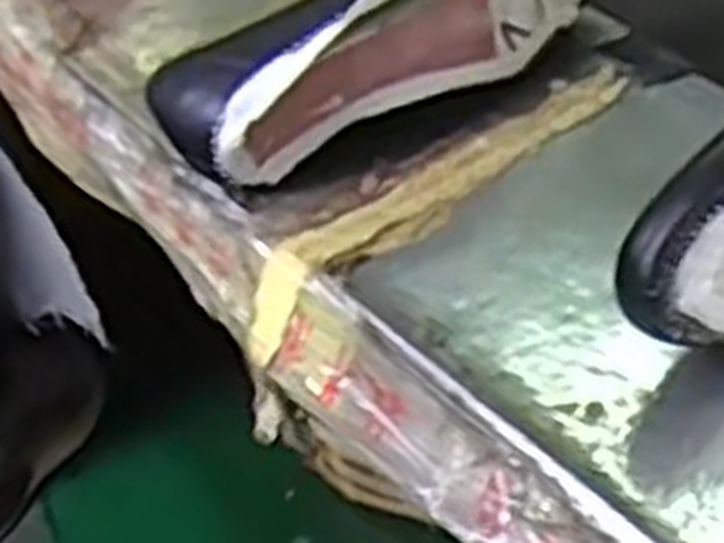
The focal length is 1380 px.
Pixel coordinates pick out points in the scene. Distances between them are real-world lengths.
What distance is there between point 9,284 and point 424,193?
74.0cm

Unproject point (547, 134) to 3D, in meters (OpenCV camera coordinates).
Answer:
(0.088, -0.065, 0.654)

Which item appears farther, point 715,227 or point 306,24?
point 306,24

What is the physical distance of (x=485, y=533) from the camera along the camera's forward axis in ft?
1.67

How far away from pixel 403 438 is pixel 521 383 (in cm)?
5.2

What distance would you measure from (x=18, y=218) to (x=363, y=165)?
2.062 feet

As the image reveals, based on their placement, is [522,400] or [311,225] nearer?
[522,400]

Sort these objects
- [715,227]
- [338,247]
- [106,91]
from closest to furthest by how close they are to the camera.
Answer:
1. [715,227]
2. [338,247]
3. [106,91]

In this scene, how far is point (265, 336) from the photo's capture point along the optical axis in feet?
2.03

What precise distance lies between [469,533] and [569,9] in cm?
29.0

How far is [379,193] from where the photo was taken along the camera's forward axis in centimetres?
63.3

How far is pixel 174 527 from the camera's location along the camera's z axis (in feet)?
4.50

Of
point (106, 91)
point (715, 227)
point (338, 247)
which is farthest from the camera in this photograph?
point (106, 91)

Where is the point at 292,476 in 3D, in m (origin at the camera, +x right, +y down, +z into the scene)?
(-0.069, 0.204, 1.379)

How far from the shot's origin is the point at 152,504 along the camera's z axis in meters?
1.40

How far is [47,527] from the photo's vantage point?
55.25 inches

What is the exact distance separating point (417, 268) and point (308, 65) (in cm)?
9.9

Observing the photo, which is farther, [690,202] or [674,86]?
[674,86]

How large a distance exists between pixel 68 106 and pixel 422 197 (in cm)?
20.7

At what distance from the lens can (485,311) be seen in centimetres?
57.1

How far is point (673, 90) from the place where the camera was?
665 millimetres

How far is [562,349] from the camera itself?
0.55m

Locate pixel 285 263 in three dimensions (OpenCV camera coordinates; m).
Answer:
(-0.033, -0.003, 0.605)
